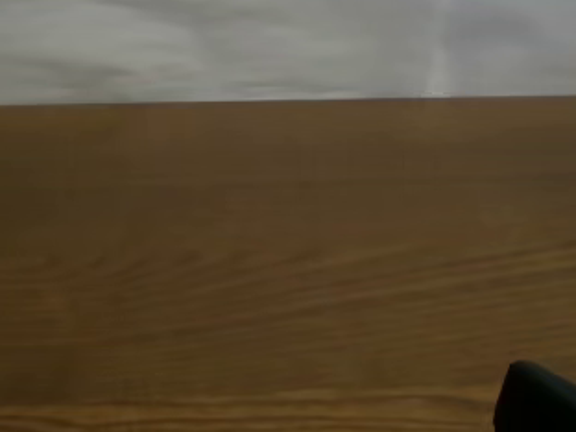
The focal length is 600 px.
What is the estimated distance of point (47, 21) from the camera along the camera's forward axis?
0.561 m

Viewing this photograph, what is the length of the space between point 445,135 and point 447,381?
31.6cm

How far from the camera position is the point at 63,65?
23.17 inches

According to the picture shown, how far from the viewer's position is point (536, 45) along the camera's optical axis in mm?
662

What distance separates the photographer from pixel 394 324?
374 mm

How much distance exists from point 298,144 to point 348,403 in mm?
292

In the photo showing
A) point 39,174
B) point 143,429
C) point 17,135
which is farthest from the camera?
point 17,135

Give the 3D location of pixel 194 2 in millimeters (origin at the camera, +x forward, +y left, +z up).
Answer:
(577, 93, 212)

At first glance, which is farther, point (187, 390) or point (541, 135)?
point (541, 135)

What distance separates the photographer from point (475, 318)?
384 millimetres

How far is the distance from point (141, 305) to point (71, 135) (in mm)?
255

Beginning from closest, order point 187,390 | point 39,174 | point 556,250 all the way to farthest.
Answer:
point 187,390
point 556,250
point 39,174

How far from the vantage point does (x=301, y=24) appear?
609mm

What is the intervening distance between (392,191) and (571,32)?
313mm

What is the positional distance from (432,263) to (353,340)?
0.326 feet

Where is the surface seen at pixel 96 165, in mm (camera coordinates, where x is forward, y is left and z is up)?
(509, 168, 44)

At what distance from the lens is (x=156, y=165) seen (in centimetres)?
51.6

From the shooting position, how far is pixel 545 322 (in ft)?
1.267

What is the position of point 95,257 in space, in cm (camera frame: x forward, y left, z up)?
(40.2, 13.3, -2.9)

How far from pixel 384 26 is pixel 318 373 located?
1.345ft

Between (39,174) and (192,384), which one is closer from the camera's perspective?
(192,384)

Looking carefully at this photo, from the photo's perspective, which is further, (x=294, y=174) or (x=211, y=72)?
(x=211, y=72)

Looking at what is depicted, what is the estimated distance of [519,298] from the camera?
40.3 centimetres
